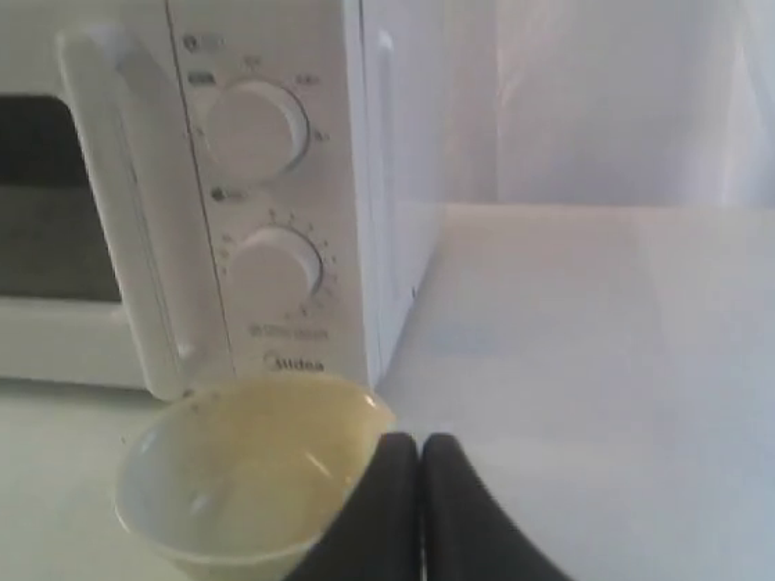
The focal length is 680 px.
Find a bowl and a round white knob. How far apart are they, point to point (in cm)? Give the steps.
Bowl: at (237, 479), depth ≈ 36.8 cm
Round white knob: at (257, 124), depth ≈ 31.3 cm
Offset across the image ≈ 17.8 cm
Depth offset = 36.8 - 31.3 = 5.5 cm
Straight-line distance = √(offset across the image² + depth offset²) = √(17.8² + 5.5²) = 18.6 cm
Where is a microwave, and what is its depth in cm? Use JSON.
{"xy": [204, 179], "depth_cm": 33.7}
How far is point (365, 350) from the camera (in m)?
0.381
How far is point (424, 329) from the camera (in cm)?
52.9
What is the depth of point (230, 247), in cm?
35.5
